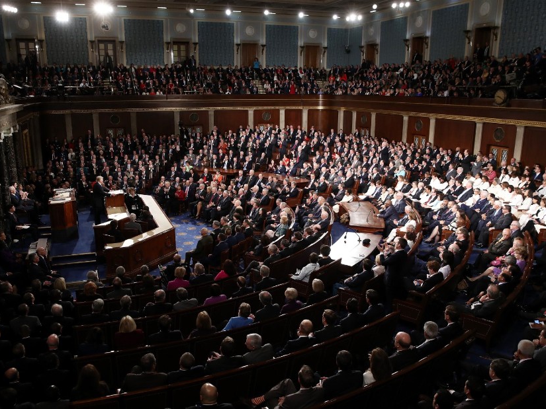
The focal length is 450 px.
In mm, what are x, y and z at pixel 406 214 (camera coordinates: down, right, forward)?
(274, 3655, 12563)

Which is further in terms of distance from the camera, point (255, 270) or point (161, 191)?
point (161, 191)

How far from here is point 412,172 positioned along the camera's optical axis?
53.8 ft

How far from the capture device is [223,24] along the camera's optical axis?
28.1m

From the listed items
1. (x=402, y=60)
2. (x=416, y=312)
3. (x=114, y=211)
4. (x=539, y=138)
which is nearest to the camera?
(x=416, y=312)

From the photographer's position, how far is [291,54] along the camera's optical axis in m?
29.9

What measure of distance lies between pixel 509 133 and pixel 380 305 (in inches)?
507

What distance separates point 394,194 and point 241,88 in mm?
13654

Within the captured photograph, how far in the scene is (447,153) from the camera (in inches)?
687

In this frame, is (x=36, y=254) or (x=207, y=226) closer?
(x=36, y=254)

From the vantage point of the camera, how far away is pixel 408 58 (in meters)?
25.9

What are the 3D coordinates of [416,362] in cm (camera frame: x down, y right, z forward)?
(169, 153, 489)

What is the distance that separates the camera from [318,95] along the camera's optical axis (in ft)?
83.3

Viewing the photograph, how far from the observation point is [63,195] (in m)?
12.5

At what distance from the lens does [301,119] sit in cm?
2622

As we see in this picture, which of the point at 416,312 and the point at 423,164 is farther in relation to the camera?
the point at 423,164

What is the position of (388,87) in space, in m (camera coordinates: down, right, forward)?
(-5.63, 5.56, 21.92)

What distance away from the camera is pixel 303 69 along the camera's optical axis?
93.2 feet

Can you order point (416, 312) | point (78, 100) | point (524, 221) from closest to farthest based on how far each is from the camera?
1. point (416, 312)
2. point (524, 221)
3. point (78, 100)

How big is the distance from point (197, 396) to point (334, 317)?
1965mm

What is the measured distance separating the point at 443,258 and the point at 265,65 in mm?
24221

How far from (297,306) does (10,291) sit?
4.39m

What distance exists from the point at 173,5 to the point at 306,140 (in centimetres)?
1220
